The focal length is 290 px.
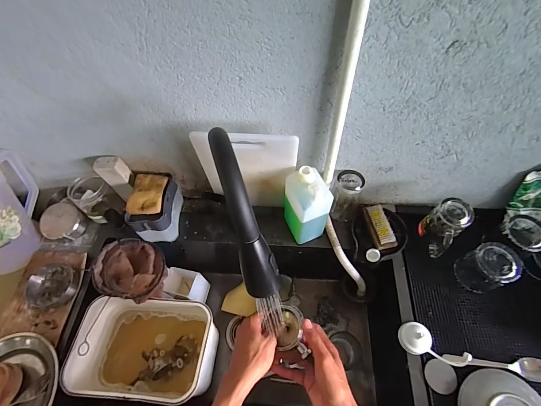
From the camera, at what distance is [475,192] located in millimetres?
708

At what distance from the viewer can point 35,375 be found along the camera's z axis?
0.587 meters

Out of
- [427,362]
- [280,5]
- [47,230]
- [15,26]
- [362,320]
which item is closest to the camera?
[280,5]

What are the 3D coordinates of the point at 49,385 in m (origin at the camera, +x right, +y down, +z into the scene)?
(-0.422, 0.348, 0.558)

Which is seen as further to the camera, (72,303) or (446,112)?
(72,303)

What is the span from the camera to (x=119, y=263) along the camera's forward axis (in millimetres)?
698

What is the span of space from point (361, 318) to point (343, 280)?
127 millimetres

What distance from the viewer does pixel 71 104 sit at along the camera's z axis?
0.548 meters

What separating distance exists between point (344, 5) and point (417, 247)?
0.542 metres

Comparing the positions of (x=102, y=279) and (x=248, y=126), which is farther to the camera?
(x=102, y=279)

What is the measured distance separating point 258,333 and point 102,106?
491 mm

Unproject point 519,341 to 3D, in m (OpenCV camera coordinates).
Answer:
(0.520, 0.290, 0.611)

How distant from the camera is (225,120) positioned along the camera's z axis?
54.9 centimetres

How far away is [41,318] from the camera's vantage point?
65.1 cm

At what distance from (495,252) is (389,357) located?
1.037 ft

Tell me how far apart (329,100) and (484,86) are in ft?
0.777

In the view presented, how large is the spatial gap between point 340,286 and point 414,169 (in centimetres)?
38.4

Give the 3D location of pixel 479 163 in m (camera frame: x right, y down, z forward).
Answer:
(0.438, -0.083, 0.614)

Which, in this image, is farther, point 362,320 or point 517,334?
point 362,320

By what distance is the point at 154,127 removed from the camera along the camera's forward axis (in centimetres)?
57.8

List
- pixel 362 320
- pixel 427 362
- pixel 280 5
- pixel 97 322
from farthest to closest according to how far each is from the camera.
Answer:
pixel 362 320 > pixel 97 322 > pixel 427 362 > pixel 280 5

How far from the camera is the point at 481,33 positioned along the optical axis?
387mm

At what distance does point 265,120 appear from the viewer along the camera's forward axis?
543 mm
